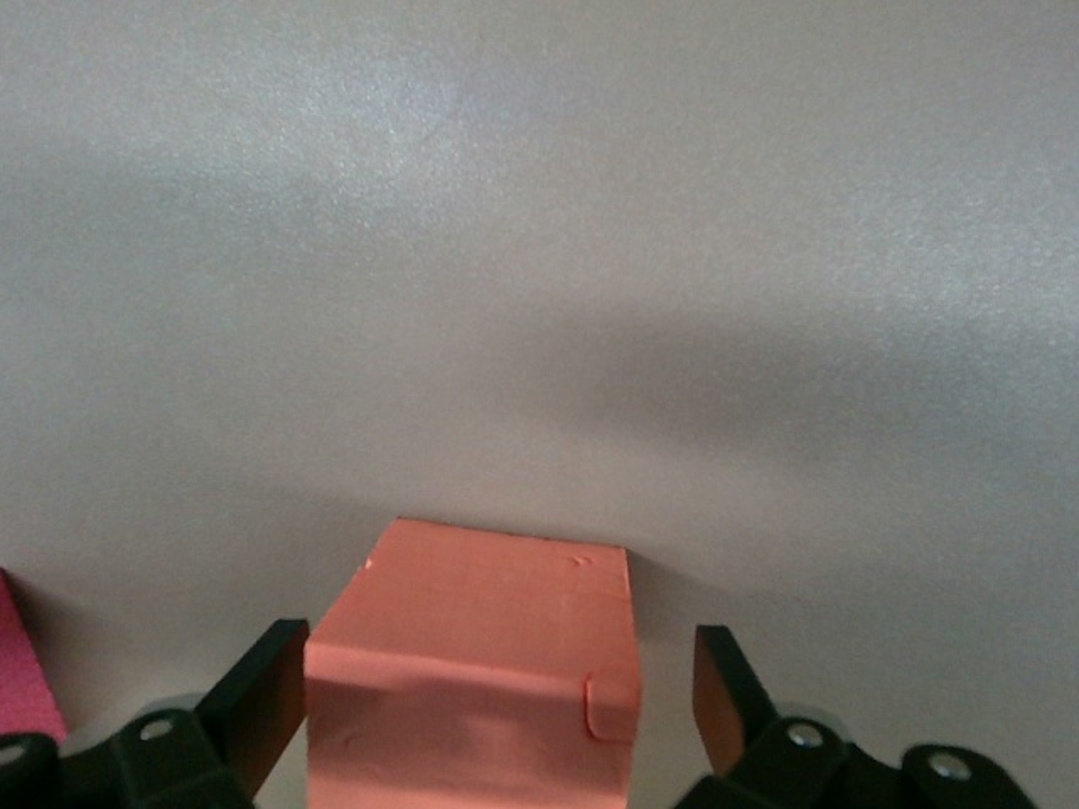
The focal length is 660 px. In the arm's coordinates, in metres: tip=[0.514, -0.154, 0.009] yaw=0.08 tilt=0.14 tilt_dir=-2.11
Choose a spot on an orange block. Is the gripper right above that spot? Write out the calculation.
Orange block: pixel (481, 676)
Where the gripper would land: (503, 658)
Gap right in the image ≈ 0.003 m
Gap up in the image ≈ 0.025 m, ignoring height (the point only appears below the landing spot because of the viewpoint)
Image right, in the arm's axes = (cos(yaw), sin(yaw)) = (cos(0.08), sin(0.08)) = (0.997, 0.080)
Image up, in the arm's axes = (-sin(yaw), cos(yaw)) = (-0.080, 0.997)
Move = gap right × image right + gap up × image up = 0.003 × (0.997, 0.080) + 0.025 × (-0.080, 0.997) = (0.001, 0.025) m
Goal = tip + move = (0.514, -0.154) + (0.001, 0.025) = (0.515, -0.129) m
Length of the move = √(0.001² + 0.025²) = 0.025 m
Lined up (within 0.02 m)? 0.025 ≥ 0.02, so no
